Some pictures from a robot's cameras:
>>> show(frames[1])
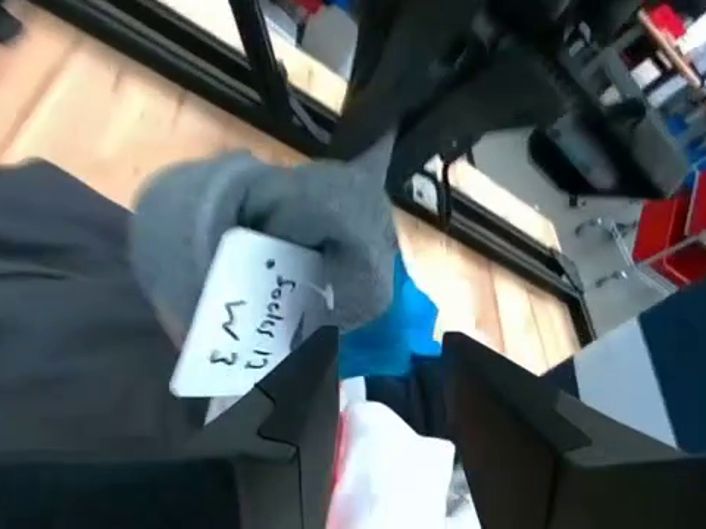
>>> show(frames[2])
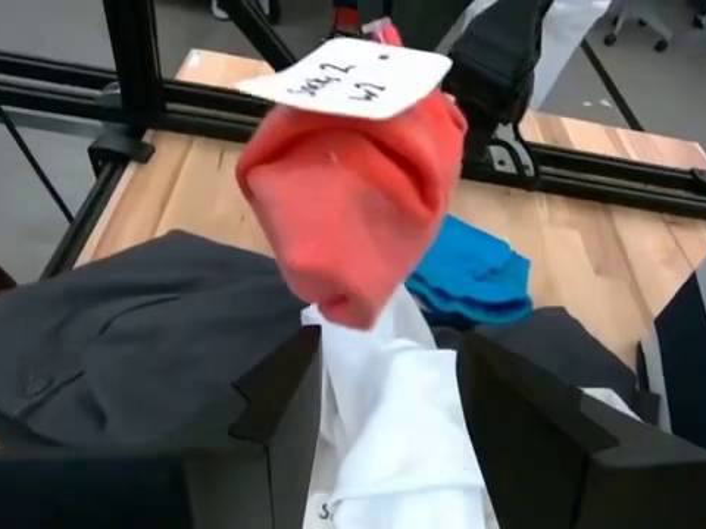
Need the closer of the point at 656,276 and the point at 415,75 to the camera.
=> the point at 415,75
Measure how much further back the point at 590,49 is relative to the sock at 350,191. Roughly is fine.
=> 250 cm
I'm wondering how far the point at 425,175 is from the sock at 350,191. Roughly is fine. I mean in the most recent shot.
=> 2 cm
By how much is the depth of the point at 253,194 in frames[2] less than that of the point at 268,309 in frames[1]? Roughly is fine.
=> 4 cm
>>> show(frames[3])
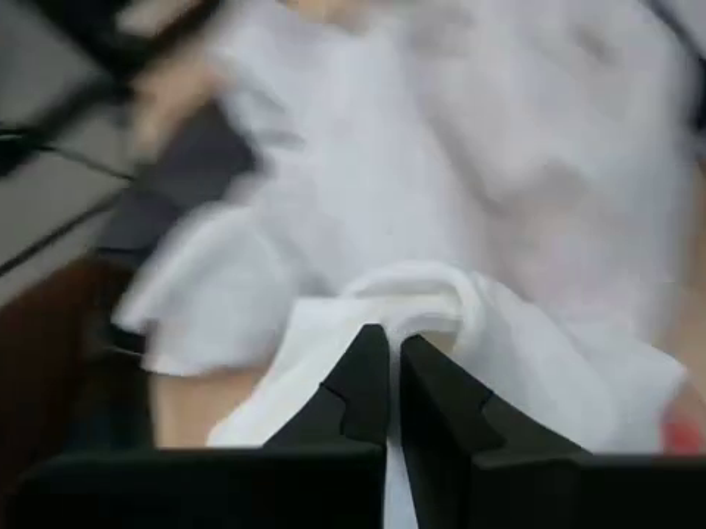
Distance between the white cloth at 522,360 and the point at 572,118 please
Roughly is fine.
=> 16 cm
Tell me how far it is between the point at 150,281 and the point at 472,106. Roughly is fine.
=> 25 cm
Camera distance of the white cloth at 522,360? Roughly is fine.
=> 12 cm
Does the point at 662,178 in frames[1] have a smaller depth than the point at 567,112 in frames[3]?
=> yep
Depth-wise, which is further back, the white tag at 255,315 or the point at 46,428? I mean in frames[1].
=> the point at 46,428
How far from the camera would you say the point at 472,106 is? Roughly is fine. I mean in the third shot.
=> 28 cm
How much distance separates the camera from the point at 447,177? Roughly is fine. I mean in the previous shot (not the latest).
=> 12 cm
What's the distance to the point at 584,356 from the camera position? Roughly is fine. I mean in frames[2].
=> 37 cm
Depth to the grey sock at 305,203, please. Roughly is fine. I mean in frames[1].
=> 15 cm
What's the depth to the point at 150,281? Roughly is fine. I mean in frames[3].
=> 34 cm
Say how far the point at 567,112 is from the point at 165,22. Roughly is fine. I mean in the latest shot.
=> 63 cm
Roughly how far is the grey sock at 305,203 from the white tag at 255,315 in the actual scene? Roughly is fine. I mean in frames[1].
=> 4 cm
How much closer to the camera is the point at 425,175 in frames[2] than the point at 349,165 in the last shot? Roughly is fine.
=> 16 cm
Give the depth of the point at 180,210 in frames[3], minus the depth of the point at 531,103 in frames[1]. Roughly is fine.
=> 20 cm
